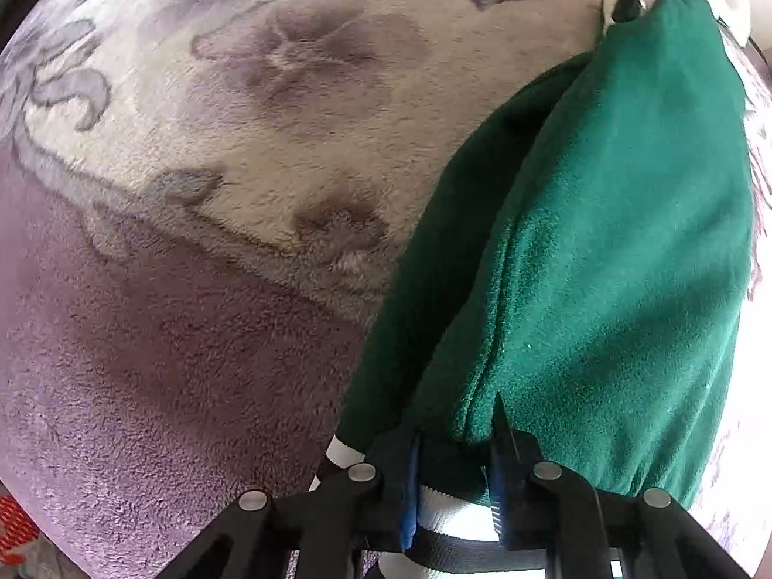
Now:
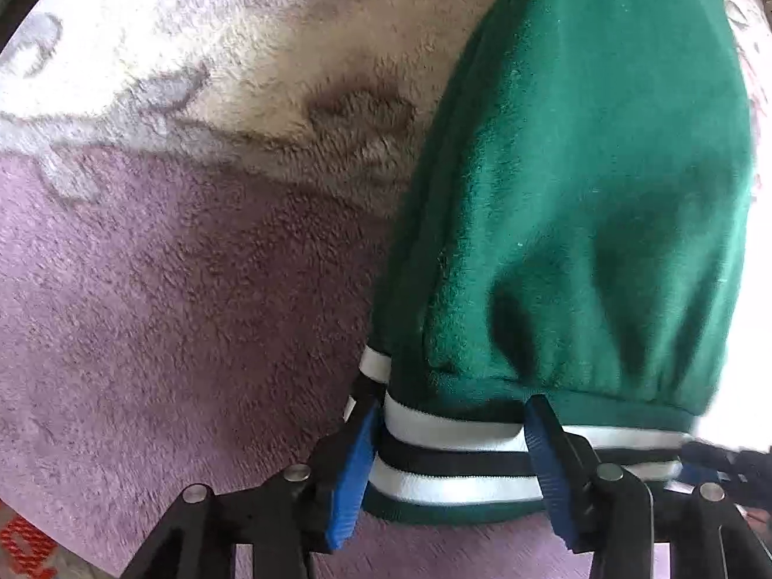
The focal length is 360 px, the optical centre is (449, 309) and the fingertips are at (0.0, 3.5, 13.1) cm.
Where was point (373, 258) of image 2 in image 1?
[340, 356]
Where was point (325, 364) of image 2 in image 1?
[290, 436]
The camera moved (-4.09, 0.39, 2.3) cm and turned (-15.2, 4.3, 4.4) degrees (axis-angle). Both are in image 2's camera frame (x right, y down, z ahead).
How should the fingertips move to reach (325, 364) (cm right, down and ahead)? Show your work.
Match in image 1: (290, 436)
Lens distortion: too large to triangulate
Depth by eye ≈ 16.1 cm
Right of the camera ≈ -5.8 cm
Down from the camera ≈ 2.6 cm
From the fingertips = (right, down, depth) - fingertips = (-5.8, 2.6, 16.1) - (0.0, 3.5, 13.1) = (-5.8, -0.9, 3.0) cm
Between the fingers? no
